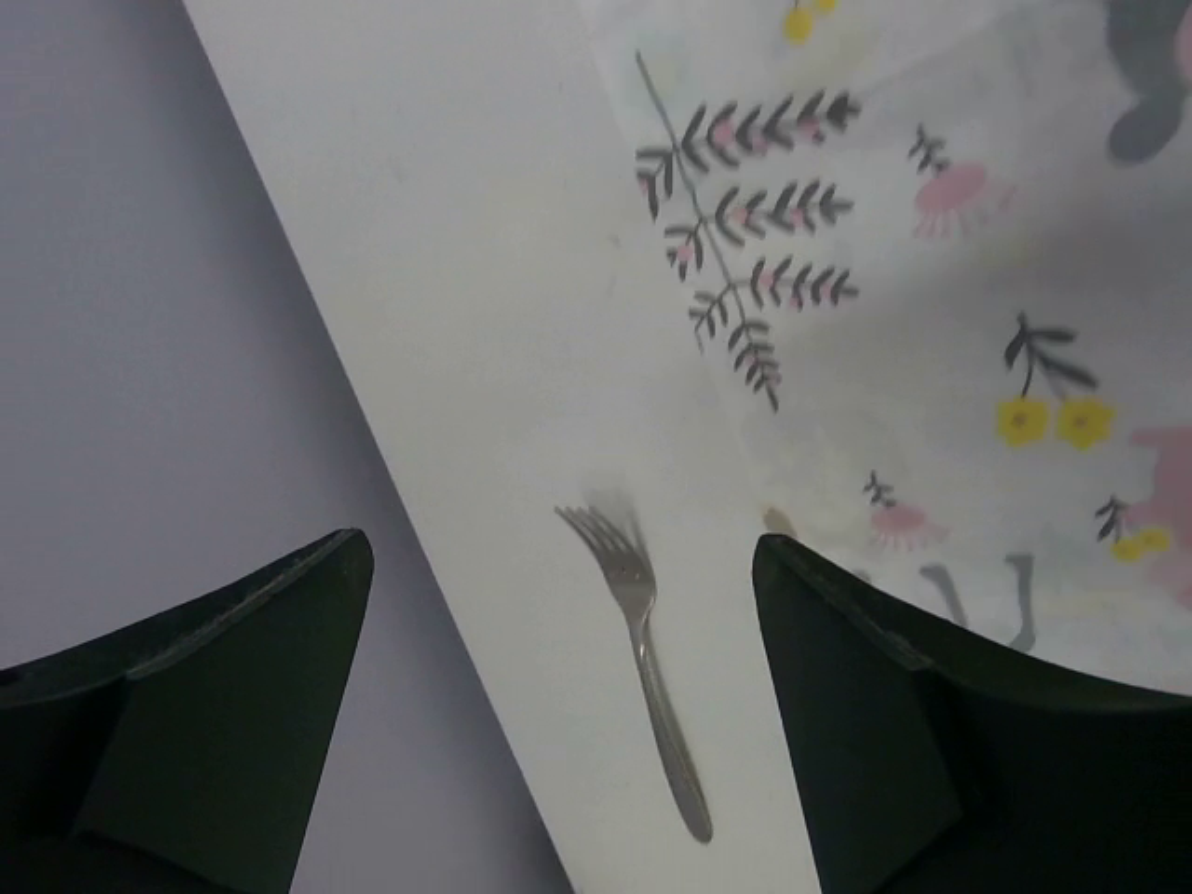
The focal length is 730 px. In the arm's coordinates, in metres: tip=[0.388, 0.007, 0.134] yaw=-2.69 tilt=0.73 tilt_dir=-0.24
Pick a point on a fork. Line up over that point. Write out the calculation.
Fork: at (645, 662)
Going straight down, the gripper lands at: (778, 382)
Error right in the image ≈ -0.049 m
Error up in the image ≈ -0.147 m
Image right, in the arm's axes = (cos(yaw), sin(yaw)) = (cos(-2.69), sin(-2.69)) = (-0.900, -0.436)
Image up, in the arm's axes = (-sin(yaw), cos(yaw)) = (0.436, -0.900)
Move = error right · image right + error up · image up = -0.049 · (-0.900, -0.436) + (-0.147) · (0.436, -0.900) = (-0.020, 0.154) m
Target = tip + move = (0.388, 0.007) + (-0.020, 0.154) = (0.368, 0.161) m
Distance to move = √((-0.020)² + 0.154²) = 0.155 m
Lined up before the move (within 0.02 m)? 0.155 ≥ 0.02, so no
